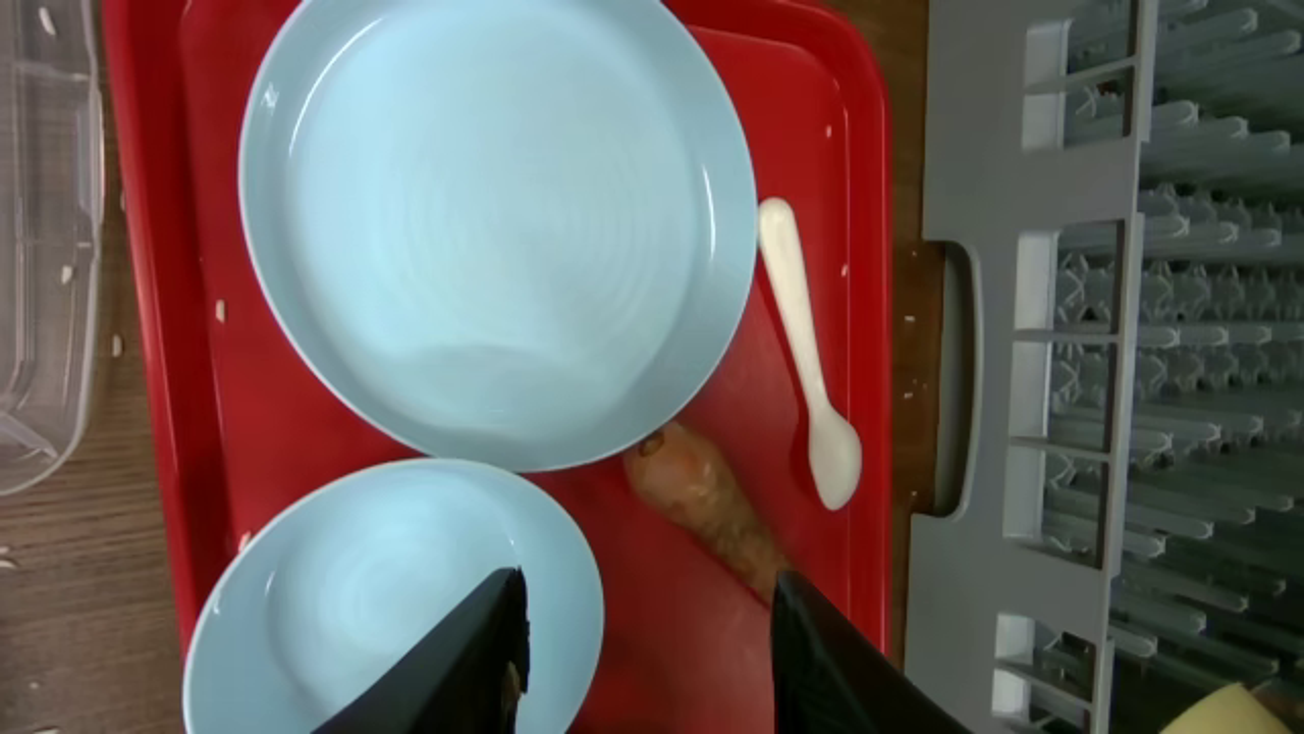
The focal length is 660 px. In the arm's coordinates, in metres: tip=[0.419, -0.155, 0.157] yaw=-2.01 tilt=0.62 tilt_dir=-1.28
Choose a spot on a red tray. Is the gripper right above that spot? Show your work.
Red tray: at (155, 306)
Going straight down, the gripper lands at: (445, 444)
Offset right in the image ≈ -0.081 m
Offset up in the image ≈ 0.045 m
Image right, in the arm's axes = (cos(yaw), sin(yaw)) = (cos(-2.01), sin(-2.01)) = (-0.425, -0.905)
Image up, in the arm's axes = (-sin(yaw), cos(yaw)) = (0.905, -0.425)
Move = offset right * image right + offset up * image up = -0.081 * (-0.425, -0.905) + 0.045 * (0.905, -0.425) = (0.075, 0.054) m
Target = tip + move = (0.419, -0.155) + (0.075, 0.054) = (0.494, -0.101) m
Length of the move = sqrt(0.075^2 + 0.054^2) = 0.092 m
Lined up (within 0.02 m)? 0.092 >= 0.02, so no
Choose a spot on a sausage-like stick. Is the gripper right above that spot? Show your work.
Sausage-like stick: at (705, 500)
Going straight down, the gripper lands at: (445, 444)
Offset right in the image ≈ 0.096 m
Offset up in the image ≈ -0.027 m
Image right, in the arm's axes = (cos(yaw), sin(yaw)) = (cos(-2.01), sin(-2.01)) = (-0.425, -0.905)
Image up, in the arm's axes = (-sin(yaw), cos(yaw)) = (0.905, -0.425)
Move = offset right * image right + offset up * image up = 0.096 * (-0.425, -0.905) + (-0.027) * (0.905, -0.425) = (-0.065, -0.075) m
Target = tip + move = (0.419, -0.155) + (-0.065, -0.075) = (0.354, -0.230) m
Length of the move = sqrt((-0.065)^2 + (-0.075)^2) = 0.099 m
Lined up (within 0.02 m)? 0.099 >= 0.02, so no
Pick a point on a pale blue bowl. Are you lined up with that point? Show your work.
Pale blue bowl: at (349, 610)
Going straight down, the gripper lands at: (445, 444)
Offset right in the image ≈ -0.030 m
Offset up in the image ≈ -0.061 m
Image right, in the arm's axes = (cos(yaw), sin(yaw)) = (cos(-2.01), sin(-2.01)) = (-0.425, -0.905)
Image up, in the arm's axes = (-sin(yaw), cos(yaw)) = (0.905, -0.425)
Move = offset right * image right + offset up * image up = -0.030 * (-0.425, -0.905) + (-0.061) * (0.905, -0.425) = (-0.042, 0.053) m
Target = tip + move = (0.419, -0.155) + (-0.042, 0.053) = (0.377, -0.102) m
Length of the move = sqrt((-0.042)^2 + 0.053^2) = 0.068 m
Lined up (within 0.02 m)? 0.068 >= 0.02, so no
